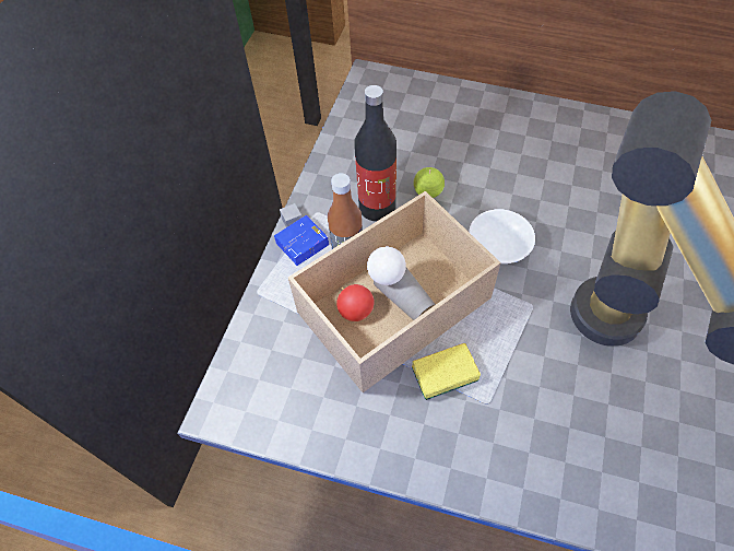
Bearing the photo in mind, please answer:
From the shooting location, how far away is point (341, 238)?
42.55 inches

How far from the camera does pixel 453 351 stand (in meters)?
1.049

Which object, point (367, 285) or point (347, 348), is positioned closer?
point (347, 348)

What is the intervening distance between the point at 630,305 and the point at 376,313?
0.436 metres

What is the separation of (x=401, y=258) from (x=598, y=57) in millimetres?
675

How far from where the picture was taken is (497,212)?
120.4 cm

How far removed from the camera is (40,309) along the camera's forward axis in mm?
1111

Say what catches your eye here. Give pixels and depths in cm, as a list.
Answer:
- bowl (504, 234): 120.7 cm
- cup (407, 295): 107.1 cm
- sponge (446, 371): 103.0 cm
- ball (386, 266): 102.6 cm

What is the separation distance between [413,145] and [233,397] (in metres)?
0.661

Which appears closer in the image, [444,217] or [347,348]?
[347,348]

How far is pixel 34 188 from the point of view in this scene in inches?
40.49

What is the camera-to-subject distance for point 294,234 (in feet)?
3.906

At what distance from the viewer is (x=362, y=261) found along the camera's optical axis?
44.90 inches

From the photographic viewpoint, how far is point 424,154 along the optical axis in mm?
1332

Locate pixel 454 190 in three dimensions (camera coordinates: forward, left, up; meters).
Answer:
(1.276, -0.184, 0.177)

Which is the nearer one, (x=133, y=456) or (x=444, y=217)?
(x=444, y=217)

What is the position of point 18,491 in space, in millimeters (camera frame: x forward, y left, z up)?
(1917, 1056, -654)

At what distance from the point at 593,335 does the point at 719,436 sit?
0.836 feet
